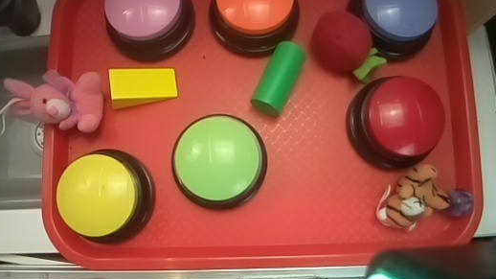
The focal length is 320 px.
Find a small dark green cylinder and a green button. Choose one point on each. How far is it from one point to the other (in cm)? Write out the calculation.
Small dark green cylinder: pixel (280, 78), depth ~ 27.7 cm
Green button: pixel (219, 157), depth ~ 26.5 cm
Offset in the image plane ~ 8.8 cm
Depth offset = 27.7 - 26.5 = 1.2 cm
Total distance = sqrt(offset in the image plane**2 + depth offset**2) = sqrt(8.8**2 + 1.2**2) = 8.9 cm
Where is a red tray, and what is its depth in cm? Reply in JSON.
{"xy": [314, 208], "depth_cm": 29.7}
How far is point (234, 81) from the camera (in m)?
0.304
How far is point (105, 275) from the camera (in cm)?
28.8
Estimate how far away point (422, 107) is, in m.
0.269
